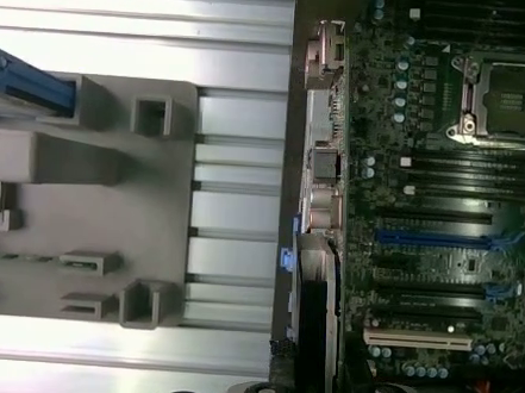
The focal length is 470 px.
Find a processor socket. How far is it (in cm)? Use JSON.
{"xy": [513, 93], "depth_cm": 37.5}
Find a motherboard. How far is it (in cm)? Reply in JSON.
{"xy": [510, 142], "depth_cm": 37.8}
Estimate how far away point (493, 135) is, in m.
0.377
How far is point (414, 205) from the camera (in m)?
0.382
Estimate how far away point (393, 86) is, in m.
0.377
